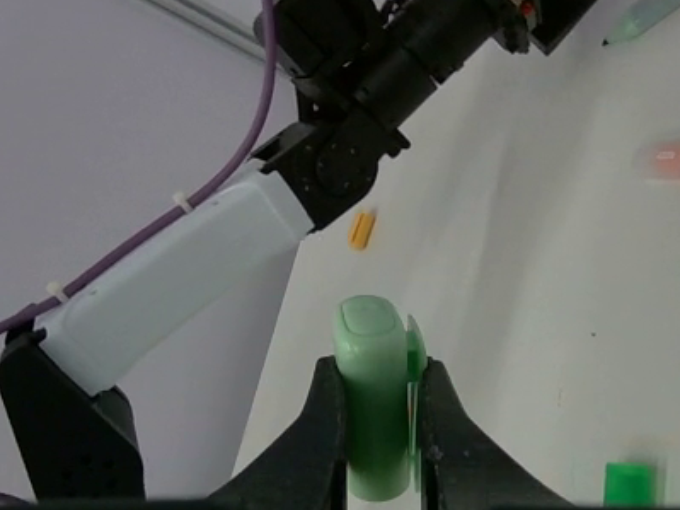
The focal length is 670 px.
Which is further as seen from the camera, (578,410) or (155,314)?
(155,314)

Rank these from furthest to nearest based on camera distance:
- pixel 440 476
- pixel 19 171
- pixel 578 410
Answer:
1. pixel 19 171
2. pixel 578 410
3. pixel 440 476

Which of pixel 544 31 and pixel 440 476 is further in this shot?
pixel 544 31

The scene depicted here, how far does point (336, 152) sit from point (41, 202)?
0.527 metres

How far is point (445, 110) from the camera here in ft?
2.249

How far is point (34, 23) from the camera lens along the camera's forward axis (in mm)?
843

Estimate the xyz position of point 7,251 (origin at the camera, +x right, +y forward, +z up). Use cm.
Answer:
(-38.4, 80.7, 0.3)

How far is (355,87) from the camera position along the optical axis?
43.8 cm

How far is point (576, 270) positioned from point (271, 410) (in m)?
0.467

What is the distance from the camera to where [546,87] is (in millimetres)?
546

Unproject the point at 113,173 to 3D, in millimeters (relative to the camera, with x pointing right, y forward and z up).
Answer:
(-283, 869, 102)

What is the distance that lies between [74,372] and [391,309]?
1.082 ft

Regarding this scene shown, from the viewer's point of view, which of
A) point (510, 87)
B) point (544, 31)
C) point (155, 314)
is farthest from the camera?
point (510, 87)

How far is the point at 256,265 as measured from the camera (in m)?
0.441

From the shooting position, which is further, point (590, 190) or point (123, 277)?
point (590, 190)

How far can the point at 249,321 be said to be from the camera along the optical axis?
0.938 meters

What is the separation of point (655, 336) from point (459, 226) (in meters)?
0.243

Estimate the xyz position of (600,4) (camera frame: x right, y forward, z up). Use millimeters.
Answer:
(208, 520, 199)

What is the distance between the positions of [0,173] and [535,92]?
0.615 m

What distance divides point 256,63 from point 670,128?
2.221 ft

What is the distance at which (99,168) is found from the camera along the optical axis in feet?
2.830

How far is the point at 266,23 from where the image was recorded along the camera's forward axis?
41.5cm

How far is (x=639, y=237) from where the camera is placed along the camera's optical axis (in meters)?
0.403
